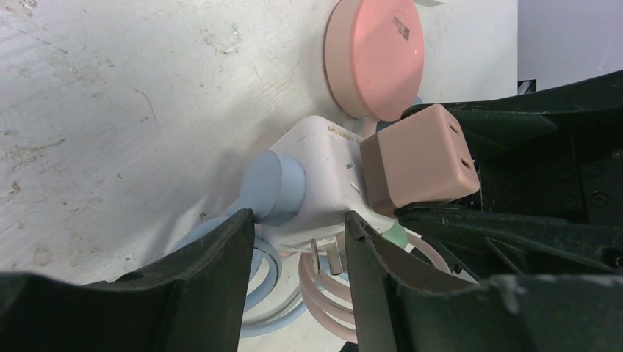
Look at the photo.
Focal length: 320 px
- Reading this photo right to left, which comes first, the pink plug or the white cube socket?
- The pink plug
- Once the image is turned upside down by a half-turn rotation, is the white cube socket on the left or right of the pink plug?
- Right
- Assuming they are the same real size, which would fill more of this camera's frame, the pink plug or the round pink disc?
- The pink plug
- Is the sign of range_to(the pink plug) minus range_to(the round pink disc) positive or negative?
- Negative
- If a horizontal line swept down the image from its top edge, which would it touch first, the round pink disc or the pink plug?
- The round pink disc
